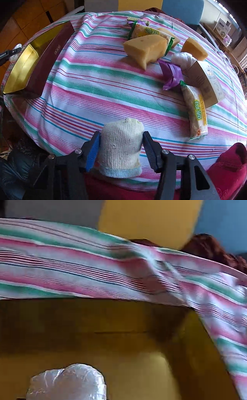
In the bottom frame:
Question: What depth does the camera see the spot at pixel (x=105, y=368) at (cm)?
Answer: Around 23.6 cm.

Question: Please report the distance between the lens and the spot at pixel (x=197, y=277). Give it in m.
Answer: It's 0.436 m away.

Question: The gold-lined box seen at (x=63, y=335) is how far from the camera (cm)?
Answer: I'd estimate 24.7 cm.

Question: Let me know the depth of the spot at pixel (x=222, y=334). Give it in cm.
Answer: I'd say 35.5 cm.

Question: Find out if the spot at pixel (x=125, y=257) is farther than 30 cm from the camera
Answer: yes

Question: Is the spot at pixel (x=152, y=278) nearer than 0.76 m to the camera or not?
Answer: yes

